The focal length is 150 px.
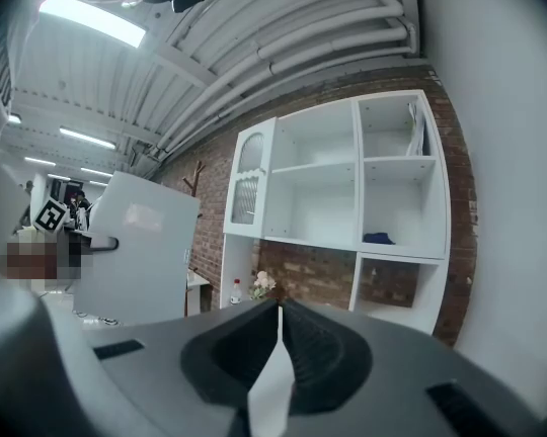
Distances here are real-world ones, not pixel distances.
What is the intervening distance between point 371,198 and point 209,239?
4.823ft

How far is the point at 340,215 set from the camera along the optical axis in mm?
728

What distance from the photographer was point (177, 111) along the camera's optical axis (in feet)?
6.18

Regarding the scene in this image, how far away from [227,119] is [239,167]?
50.90 inches

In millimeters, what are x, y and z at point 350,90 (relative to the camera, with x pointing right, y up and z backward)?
(542, 920, -831)

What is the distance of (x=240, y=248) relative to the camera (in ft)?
3.13

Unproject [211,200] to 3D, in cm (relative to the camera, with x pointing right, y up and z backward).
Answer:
(-67.8, 19.5, -159.5)

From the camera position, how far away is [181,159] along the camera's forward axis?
95.95 inches

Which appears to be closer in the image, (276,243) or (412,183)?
(412,183)

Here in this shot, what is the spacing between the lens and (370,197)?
648mm

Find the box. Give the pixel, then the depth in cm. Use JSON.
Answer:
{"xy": [138, 249], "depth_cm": 26.2}

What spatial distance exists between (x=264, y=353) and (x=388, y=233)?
2.373 ft

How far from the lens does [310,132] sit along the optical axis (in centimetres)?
79.2

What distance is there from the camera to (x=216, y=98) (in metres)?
1.53

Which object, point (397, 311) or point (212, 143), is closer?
point (397, 311)

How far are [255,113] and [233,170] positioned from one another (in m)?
0.94

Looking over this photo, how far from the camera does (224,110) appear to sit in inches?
57.48

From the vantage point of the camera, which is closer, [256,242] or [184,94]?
[256,242]
